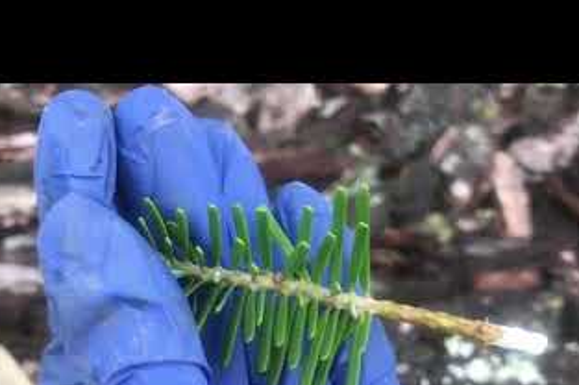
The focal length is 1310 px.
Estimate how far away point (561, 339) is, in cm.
52.8
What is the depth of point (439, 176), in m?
0.562
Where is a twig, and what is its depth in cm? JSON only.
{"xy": [372, 306], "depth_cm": 33.8}
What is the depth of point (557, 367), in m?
0.520
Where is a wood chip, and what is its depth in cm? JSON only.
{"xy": [511, 197], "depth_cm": 56.5}
